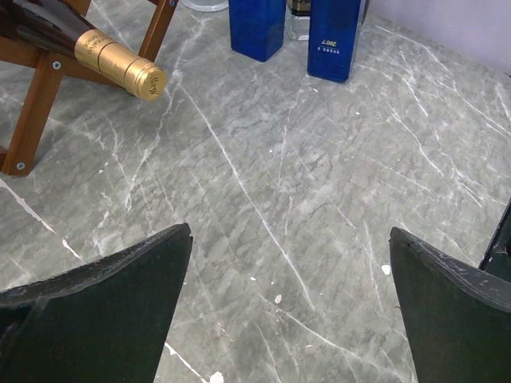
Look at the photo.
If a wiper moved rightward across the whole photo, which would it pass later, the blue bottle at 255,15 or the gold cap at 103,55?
The blue bottle
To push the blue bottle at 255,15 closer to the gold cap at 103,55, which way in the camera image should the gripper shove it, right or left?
Left
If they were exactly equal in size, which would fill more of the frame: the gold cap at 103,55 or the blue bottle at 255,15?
The gold cap
